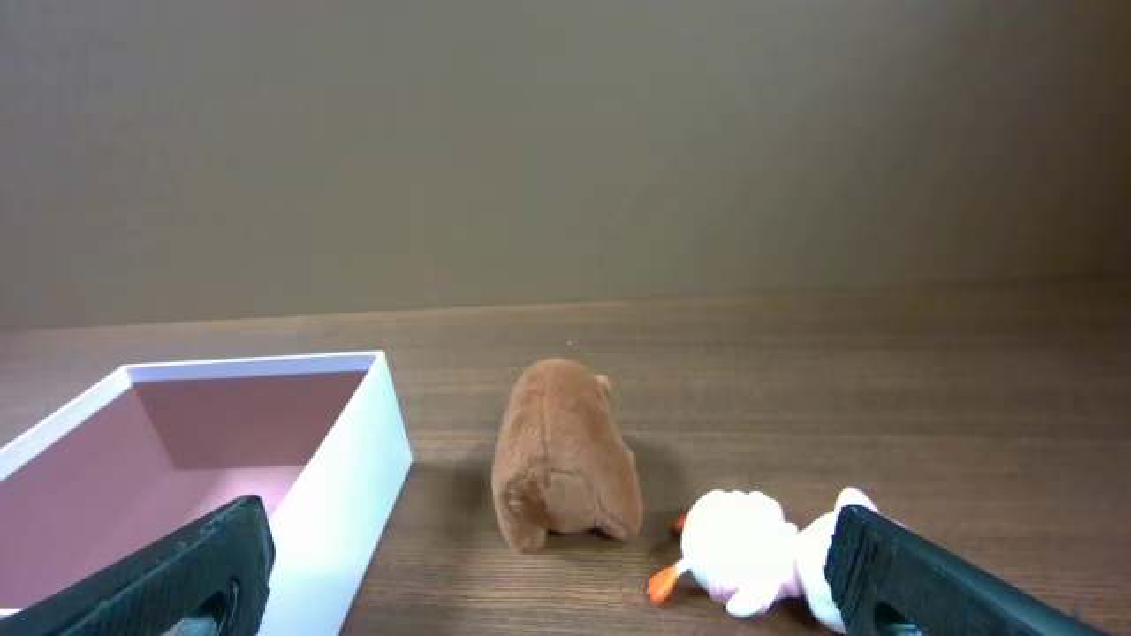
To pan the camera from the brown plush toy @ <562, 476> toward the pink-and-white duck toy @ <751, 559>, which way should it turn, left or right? right
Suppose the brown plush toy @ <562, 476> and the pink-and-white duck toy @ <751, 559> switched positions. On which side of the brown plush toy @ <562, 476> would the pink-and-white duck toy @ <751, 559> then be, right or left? left
